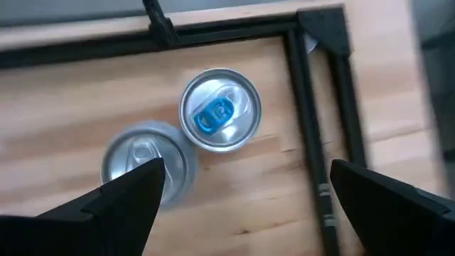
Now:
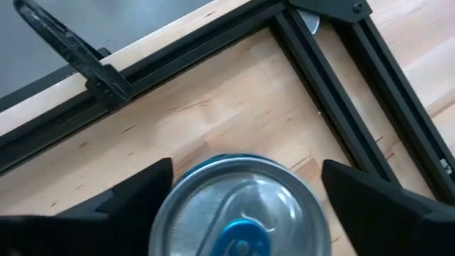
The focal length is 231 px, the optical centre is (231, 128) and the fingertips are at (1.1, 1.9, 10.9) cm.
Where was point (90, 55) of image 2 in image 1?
[161, 7]
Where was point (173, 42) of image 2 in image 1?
[215, 21]
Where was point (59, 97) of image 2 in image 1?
[127, 27]
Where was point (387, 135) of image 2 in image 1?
[335, 142]
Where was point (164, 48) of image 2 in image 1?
[207, 22]
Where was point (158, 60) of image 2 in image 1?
[200, 28]
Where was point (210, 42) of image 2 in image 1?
[239, 30]
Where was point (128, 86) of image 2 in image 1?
[176, 36]
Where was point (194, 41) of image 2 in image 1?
[229, 26]
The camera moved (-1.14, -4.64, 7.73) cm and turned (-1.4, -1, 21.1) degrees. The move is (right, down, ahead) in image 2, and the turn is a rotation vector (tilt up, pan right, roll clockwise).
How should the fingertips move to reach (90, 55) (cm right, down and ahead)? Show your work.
Match in image 1: (161, 7)
Lens distortion: small
Corrected for the turn = (161, 7) rotated by (1.4, 1, -21.1) degrees = (125, 34)
Shift in x = 125 - 90 = 35 px
Pixels from centre = 125 - 231 = -106 px
Depth = (focal length × move right - pixels from centre × move ahead) / shift = (231 × (-1.14) - (-106) × 7.73) / 35 = (-263.34 - (-819.38)) / 35 = 556.04 / 35 = 15.9 cm
Right of the camera = (x - centre x) × depth / focal length = (90 - 231) × 15.9 / 231 = -9.7 cm
Down from the camera = (y - centre y) × depth / focal length = (55 - 128) × 15.9 / 231 = -5.0 cm
Offset = (right, down, depth) - fingertips = (-9.7, -5.0, 15.9) - (1.1, 1.9, 10.9) = (-10.8, -6.9, 5.0) cm
Is that point where the fingertips would close? no
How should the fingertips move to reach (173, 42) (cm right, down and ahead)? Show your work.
Match in image 1: (215, 21)
Lens distortion: small
Corrected for the turn = (215, 21) rotated by (1.4, 1, -21.1) degrees = (180, 27)
Shift in y = 27 - 42 = -15 px
Pixels from centre = 27 - 128 = -101 px
Depth = (focal length × move down - pixels from centre × move ahead) / shift = (231 × (-4.64) - (-101) × 7.73) / (-15) = (-1071.84 - (-780.73)) / (-15) = -291.11 / (-15) = 19.4 cm
Right of the camera = (x - centre x) × depth / focal length = (173 - 231) × 19.4 / 231 = -4.9 cm
Down from the camera = (y - centre y) × depth / focal length = (42 - 128) × 19.4 / 231 = -7.2 cm
Offset = (right, down, depth) - fingertips = (-4.9, -7.2, 19.4) - (1.1, 1.9, 10.9) = (-6.0, -9.1, 8.5) cm
Is that point where the fingertips would close? no
